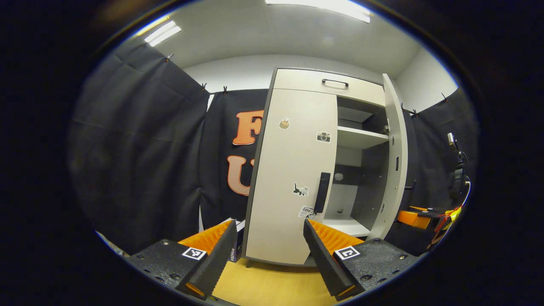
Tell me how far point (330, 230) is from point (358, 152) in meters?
0.742

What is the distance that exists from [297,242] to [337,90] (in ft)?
2.285

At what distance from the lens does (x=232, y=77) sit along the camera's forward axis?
4.376ft

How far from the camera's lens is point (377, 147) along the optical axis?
19.73 inches

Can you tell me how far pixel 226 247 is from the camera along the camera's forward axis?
98 mm

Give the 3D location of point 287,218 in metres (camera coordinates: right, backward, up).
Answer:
(0.059, -0.423, -0.248)

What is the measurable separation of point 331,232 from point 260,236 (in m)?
0.435

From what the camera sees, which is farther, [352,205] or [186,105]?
[186,105]

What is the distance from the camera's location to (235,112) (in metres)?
1.064

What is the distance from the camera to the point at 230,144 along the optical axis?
3.377ft

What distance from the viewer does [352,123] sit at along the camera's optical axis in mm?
687

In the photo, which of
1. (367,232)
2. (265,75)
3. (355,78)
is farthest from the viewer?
(265,75)

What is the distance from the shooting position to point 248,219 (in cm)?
44.6

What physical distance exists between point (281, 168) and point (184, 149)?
81.1 centimetres

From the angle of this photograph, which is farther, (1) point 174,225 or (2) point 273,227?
(1) point 174,225

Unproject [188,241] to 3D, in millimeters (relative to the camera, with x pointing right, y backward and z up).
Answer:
(-70, -78, -84)

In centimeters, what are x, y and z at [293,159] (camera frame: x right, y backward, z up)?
(7.3, -44.4, -1.5)

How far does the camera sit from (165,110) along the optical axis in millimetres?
636

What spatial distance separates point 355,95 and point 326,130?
235 millimetres

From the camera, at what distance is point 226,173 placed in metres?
1.031

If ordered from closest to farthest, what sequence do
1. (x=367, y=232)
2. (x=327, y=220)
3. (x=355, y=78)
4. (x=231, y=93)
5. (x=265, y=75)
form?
(x=367, y=232) < (x=355, y=78) < (x=327, y=220) < (x=231, y=93) < (x=265, y=75)

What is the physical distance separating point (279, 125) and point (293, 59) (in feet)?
5.129

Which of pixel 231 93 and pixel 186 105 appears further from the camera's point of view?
pixel 231 93
